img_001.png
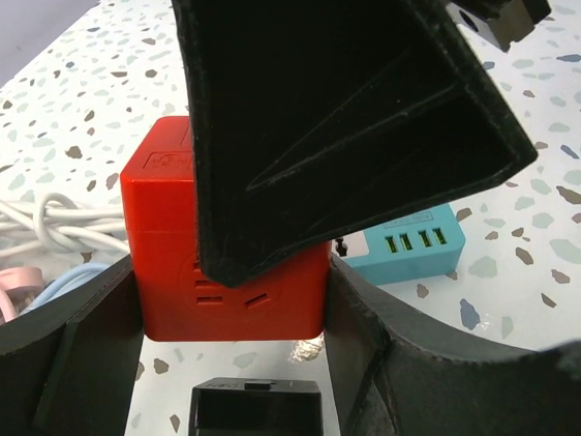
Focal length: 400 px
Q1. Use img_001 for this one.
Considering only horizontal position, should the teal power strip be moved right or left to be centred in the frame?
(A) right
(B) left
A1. (B) left

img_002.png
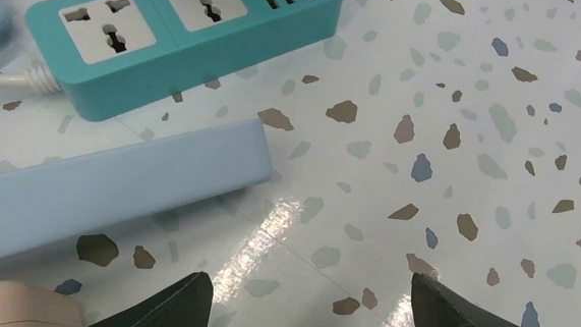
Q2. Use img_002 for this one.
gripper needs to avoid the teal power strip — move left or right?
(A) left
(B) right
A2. (B) right

